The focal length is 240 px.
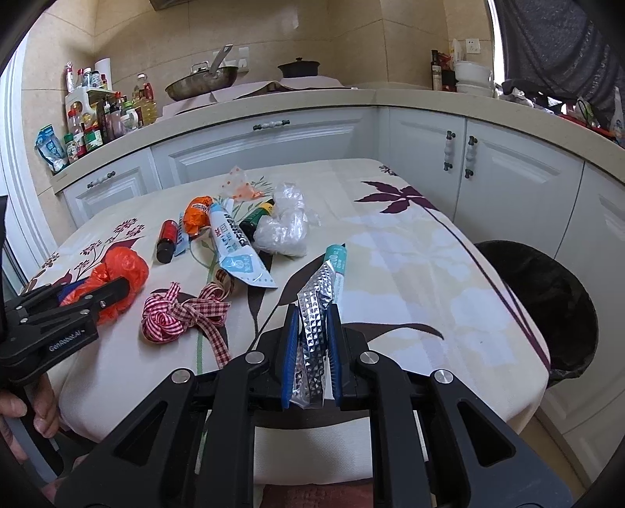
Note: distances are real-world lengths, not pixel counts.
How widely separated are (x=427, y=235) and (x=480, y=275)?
7.5 cm

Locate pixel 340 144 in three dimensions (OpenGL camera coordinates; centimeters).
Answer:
(9.5, 39.2, -81.4)

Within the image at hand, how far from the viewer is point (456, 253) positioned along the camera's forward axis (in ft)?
0.674

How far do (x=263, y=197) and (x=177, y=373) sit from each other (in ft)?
1.047

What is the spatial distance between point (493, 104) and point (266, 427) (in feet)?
2.172

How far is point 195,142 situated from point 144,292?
1.975 feet

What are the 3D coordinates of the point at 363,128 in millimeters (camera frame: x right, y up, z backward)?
(184, 465, -808)

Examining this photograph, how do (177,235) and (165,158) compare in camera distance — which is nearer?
(177,235)

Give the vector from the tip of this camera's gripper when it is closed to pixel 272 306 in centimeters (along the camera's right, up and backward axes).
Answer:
(-3.3, -0.4, -4.7)

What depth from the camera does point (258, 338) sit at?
15.3cm

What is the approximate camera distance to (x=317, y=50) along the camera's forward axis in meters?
1.004

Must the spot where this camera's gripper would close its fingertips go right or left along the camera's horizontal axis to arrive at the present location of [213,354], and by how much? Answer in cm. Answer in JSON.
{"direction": "left", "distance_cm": 6.9}

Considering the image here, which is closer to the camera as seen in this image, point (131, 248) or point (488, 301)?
point (488, 301)

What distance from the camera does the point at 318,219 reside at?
0.914ft

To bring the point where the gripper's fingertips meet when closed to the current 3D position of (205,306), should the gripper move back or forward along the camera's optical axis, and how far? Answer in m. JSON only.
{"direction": "forward", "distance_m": 0.027}

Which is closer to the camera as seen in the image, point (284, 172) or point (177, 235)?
point (177, 235)

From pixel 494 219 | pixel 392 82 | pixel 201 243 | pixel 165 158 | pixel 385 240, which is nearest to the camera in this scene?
pixel 385 240

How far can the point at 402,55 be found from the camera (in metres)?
0.729

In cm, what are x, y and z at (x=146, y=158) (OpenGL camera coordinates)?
(-51.4, 28.7, -57.0)

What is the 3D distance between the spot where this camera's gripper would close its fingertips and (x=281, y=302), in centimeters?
5.6

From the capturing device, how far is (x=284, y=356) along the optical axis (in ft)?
0.251

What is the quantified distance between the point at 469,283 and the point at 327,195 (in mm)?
228

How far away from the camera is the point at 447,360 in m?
0.123

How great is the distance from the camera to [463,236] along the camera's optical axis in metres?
0.227

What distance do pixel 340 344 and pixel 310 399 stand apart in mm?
37

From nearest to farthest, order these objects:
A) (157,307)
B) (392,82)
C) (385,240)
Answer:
(157,307)
(385,240)
(392,82)

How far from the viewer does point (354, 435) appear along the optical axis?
3.75 inches
